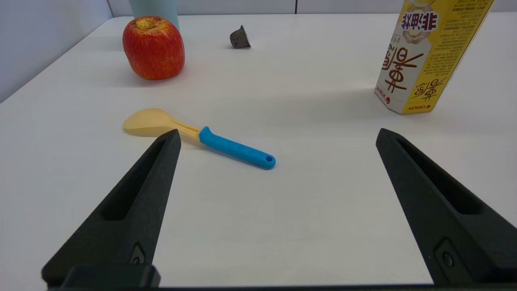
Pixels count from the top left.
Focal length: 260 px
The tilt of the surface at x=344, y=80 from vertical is 90°.
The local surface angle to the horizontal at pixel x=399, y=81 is 86°.
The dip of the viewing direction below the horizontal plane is 42°.
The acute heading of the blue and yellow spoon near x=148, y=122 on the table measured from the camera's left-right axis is 20°.
